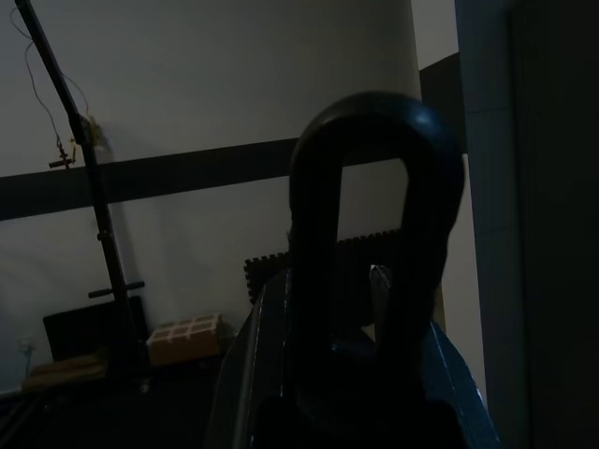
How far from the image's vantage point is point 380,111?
0.264 ft

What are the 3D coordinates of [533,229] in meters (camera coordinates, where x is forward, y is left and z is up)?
(0.869, -0.529, -0.014)

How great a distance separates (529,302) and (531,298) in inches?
0.59

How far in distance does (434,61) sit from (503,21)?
16.2 centimetres

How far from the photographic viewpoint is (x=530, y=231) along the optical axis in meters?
0.885

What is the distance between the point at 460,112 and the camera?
0.880 meters

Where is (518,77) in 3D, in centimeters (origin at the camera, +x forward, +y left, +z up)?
(86.5, -49.1, 33.4)

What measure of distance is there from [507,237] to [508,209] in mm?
68

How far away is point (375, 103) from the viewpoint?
0.082 metres

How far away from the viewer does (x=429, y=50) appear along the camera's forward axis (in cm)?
96.8

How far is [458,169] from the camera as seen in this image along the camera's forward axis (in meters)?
0.084

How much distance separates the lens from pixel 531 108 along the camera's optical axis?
0.839m

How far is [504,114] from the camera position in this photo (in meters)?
0.885

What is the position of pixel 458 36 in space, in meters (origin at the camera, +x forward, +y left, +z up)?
(0.851, -0.348, 0.418)

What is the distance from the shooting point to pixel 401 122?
0.080 meters
